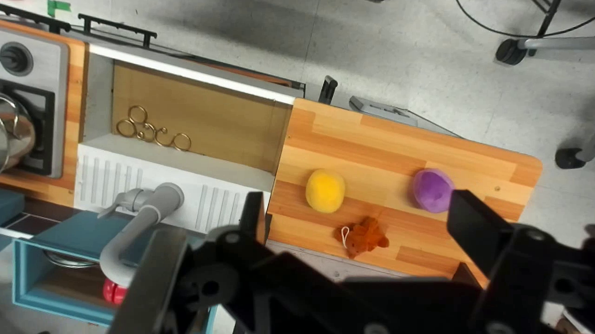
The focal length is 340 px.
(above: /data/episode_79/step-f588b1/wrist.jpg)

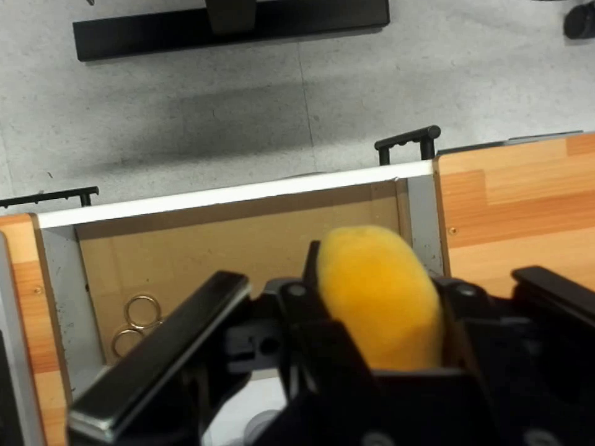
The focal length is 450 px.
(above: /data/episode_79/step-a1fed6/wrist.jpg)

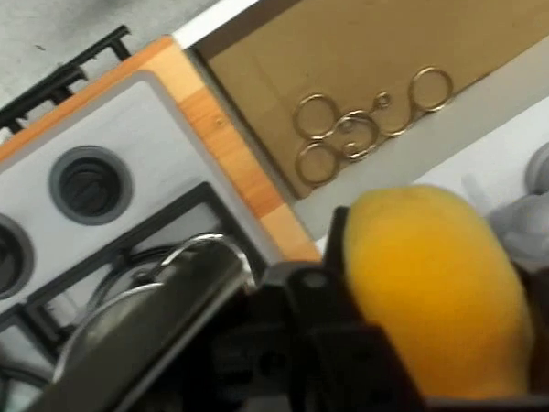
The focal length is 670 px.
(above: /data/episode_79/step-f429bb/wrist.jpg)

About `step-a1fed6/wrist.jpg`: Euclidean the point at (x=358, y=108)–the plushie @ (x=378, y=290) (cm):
84.9
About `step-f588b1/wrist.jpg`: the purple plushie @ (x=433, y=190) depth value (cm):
49.0
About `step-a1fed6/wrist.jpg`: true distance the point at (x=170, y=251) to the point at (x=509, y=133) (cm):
80.2
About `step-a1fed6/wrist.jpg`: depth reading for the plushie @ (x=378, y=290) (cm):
13.0
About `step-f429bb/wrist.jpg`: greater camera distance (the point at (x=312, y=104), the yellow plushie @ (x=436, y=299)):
point at (x=312, y=104)
